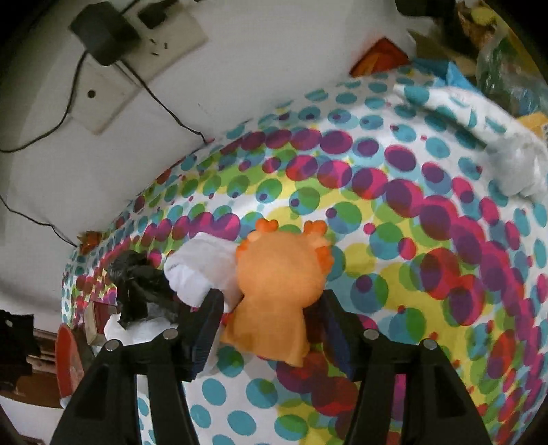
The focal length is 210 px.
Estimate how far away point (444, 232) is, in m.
0.11
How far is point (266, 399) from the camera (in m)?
0.12
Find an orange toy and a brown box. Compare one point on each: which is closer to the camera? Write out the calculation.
Orange toy: at (282, 271), depth ≈ 10.4 cm
Brown box: at (98, 313), depth ≈ 17.2 cm
Depths: 10.4 < 17.2
Closer: orange toy
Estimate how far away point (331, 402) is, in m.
0.10
